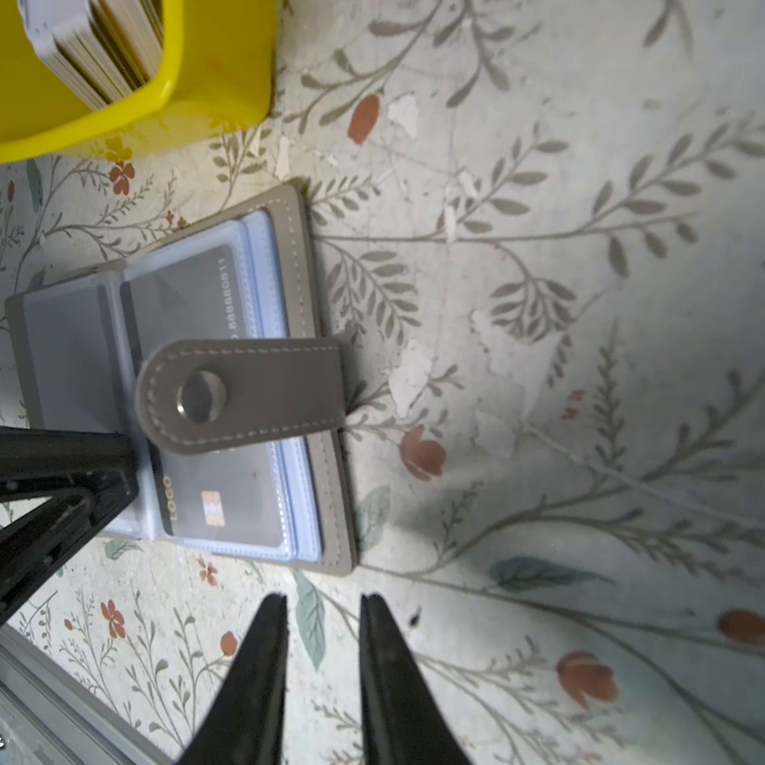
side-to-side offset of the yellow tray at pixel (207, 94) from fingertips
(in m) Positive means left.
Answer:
0.025
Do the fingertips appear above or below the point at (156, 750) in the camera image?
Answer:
above
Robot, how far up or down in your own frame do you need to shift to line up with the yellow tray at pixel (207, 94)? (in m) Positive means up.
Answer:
0.097
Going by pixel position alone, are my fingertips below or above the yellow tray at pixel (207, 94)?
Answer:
below
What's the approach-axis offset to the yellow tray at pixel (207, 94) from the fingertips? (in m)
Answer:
0.054
